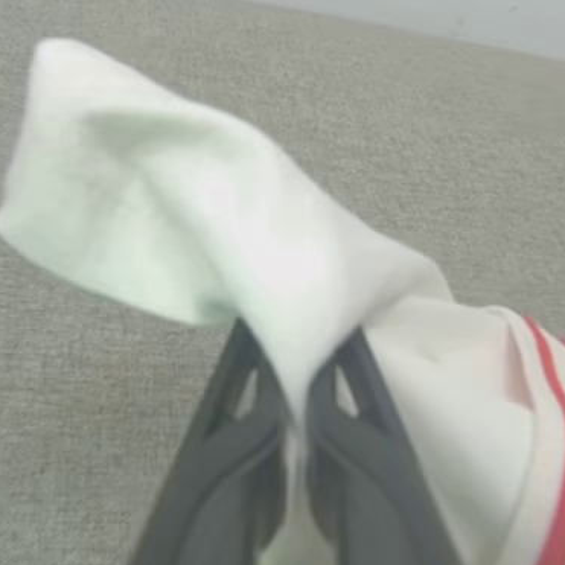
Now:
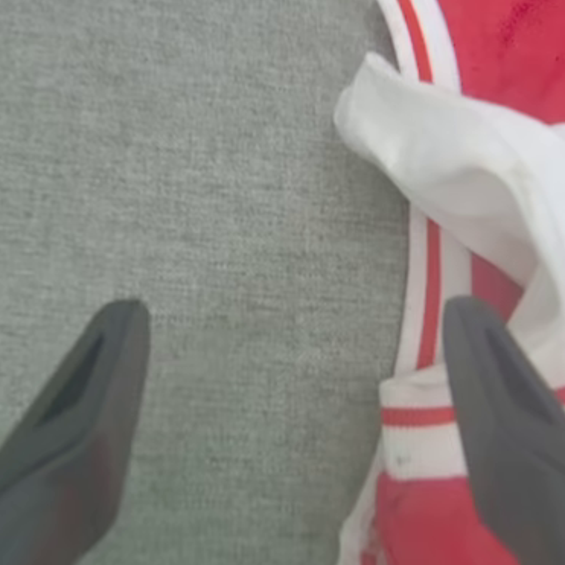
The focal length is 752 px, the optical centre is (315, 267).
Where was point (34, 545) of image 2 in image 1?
on the gripper
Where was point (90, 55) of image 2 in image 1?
out of view
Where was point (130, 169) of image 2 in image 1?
out of view
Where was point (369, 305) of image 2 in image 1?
out of view
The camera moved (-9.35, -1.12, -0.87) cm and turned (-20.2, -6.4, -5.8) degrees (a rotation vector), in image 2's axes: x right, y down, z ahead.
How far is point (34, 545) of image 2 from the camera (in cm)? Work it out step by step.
Match in image 1: it moves with the camera, so can't triangulate
Estimated depth ≈ 7.0 cm
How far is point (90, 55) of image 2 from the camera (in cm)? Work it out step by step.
Match in image 1: out of view, so can't triangulate
Estimated depth ≈ 18.4 cm
